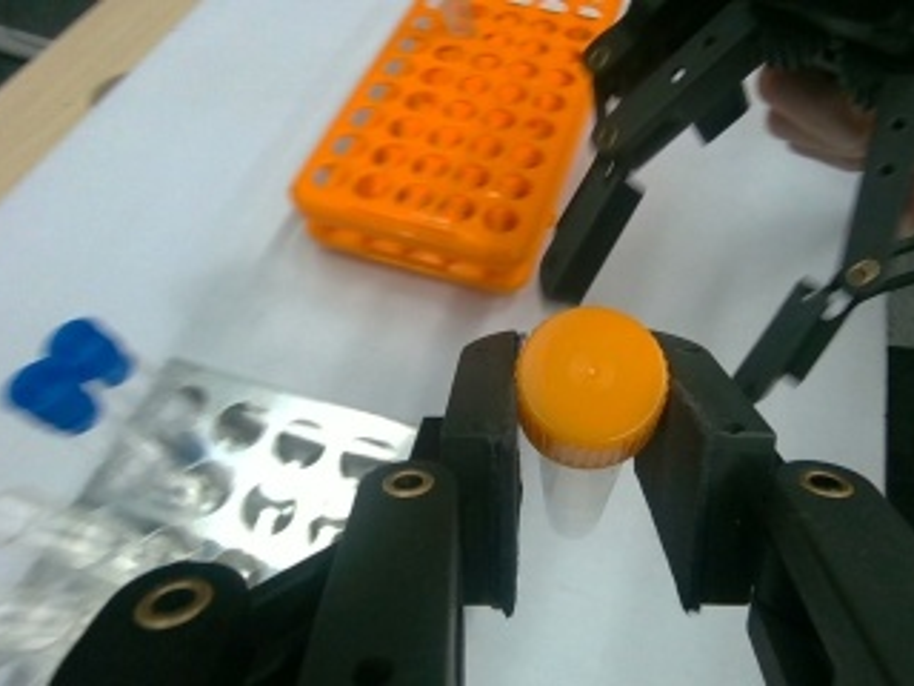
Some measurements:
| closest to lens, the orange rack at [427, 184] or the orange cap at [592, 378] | orange cap |
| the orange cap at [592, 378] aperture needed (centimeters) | 2.2 |
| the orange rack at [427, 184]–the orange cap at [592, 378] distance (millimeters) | 242 |
